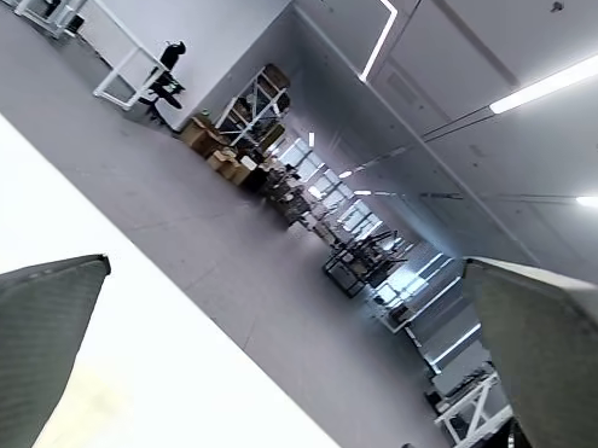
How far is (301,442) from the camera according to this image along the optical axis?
1.346 feet

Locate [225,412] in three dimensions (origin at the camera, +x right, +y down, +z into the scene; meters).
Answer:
(-0.072, 0.185, 0.349)

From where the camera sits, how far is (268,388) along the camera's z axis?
1.467 feet

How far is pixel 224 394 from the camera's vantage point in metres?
0.37

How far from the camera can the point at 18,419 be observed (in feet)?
0.20

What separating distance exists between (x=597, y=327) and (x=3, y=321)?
0.09 metres

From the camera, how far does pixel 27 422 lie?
65 millimetres

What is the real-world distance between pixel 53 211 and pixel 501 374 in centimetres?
42.8

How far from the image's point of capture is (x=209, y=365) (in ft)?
1.27

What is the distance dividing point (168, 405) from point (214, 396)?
0.07 metres

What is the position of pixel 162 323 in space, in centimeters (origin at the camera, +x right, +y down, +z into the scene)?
(-14.5, 10.6, 38.1)

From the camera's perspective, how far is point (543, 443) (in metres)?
0.07

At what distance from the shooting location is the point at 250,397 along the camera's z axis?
40.1 cm

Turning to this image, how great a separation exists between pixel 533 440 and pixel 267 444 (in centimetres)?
35.2

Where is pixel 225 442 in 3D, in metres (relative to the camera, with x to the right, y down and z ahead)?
(-0.066, 0.195, 0.317)

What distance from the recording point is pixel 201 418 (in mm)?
317
